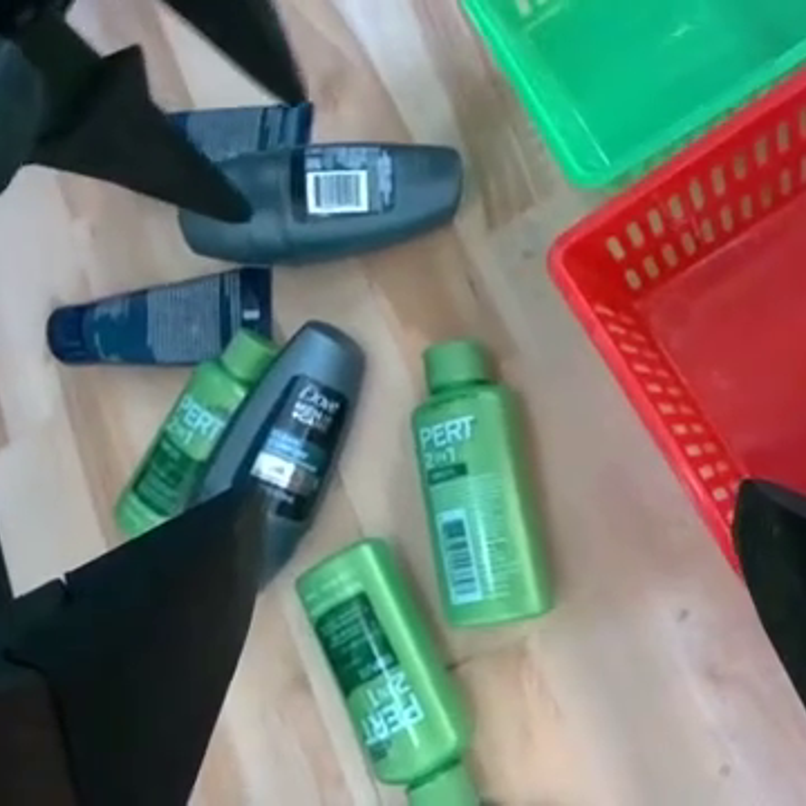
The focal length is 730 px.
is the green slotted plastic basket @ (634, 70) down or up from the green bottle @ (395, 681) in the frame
up
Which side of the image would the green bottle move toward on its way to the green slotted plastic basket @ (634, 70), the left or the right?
right
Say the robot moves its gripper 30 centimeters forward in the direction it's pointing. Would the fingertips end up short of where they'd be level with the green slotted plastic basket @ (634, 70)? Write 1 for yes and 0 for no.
0
